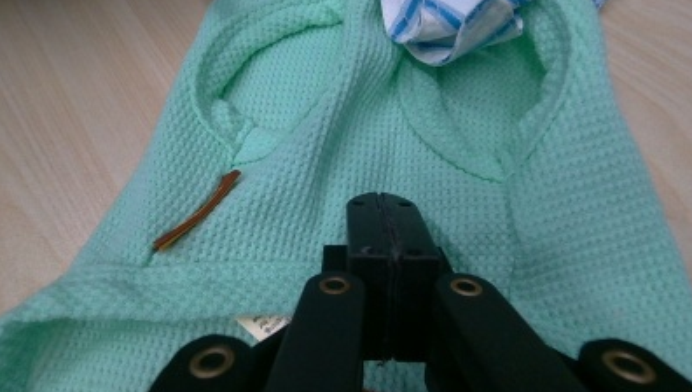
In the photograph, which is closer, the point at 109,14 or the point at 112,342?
the point at 112,342

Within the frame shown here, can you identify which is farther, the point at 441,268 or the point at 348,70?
the point at 348,70

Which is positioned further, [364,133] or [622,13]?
[622,13]

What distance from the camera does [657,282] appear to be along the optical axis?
86 millimetres

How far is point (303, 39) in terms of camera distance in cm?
14.7

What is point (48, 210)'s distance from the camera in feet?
0.431

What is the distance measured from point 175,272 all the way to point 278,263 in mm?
27

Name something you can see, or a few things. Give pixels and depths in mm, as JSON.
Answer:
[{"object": "green fabric", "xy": [338, 118], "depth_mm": 106}, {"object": "brown label", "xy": [196, 216], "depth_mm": 101}]

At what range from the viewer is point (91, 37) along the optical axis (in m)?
0.163

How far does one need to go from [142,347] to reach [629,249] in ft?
0.399

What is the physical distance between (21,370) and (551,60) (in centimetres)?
16.8

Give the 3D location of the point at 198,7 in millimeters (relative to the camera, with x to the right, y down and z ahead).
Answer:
(-64, -82, 163)

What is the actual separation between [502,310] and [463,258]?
0.034 m

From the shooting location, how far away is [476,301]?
64 millimetres

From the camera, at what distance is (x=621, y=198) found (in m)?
0.092

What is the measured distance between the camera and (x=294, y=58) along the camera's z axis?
0.144 m

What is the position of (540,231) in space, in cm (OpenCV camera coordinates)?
(4.7, 0.9, 9.3)

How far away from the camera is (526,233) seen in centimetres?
9.3
